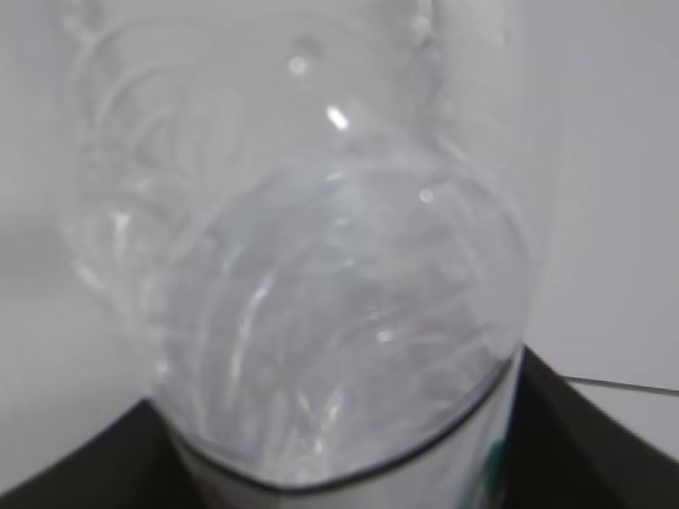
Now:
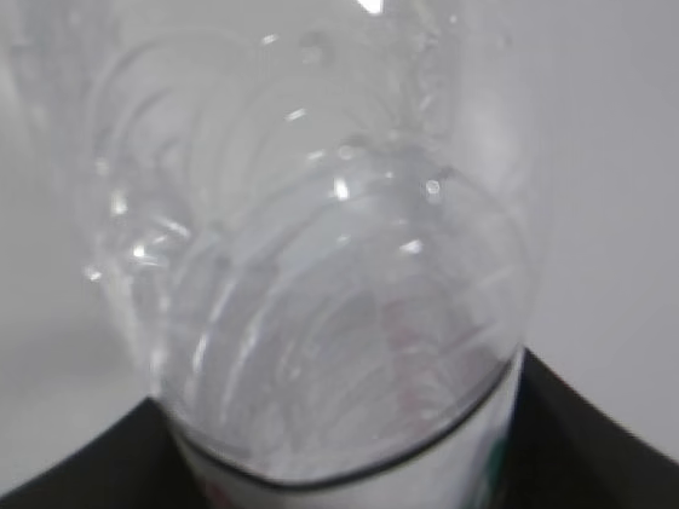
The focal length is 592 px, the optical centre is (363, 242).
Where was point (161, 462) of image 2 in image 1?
on the gripper
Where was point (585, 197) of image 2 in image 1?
[662, 110]
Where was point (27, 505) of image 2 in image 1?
on the gripper
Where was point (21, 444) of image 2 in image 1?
hidden
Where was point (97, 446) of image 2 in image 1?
on the gripper
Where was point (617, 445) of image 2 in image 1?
on the gripper
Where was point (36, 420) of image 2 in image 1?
hidden
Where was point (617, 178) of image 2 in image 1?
out of view
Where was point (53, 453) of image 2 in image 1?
hidden
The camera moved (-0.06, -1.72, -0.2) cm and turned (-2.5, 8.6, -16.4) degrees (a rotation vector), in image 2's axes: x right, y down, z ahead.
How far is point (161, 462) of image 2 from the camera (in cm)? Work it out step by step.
Same point in image 1: it moves with the camera, so can't triangulate
Depth by eye: about 7.6 cm
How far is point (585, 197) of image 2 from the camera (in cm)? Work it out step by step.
Same point in image 1: (662, 110)
Lens distortion: small
With the camera's turn undone = (662, 110) rotated by (2.5, -8.6, 16.4) degrees = (587, 165)
Parallax in y = 165 - 197 = -32 px
Pixels from centre = 165 - 242 = -77 px
Depth = (focal length * move down - pixels from centre * move ahead) / parallax = (592 * (-1.72) - (-77) * (-0.2)) / (-32) = (-1018.24 - 15.4) / (-32) = -1033.64 / (-32) = 32.3 cm
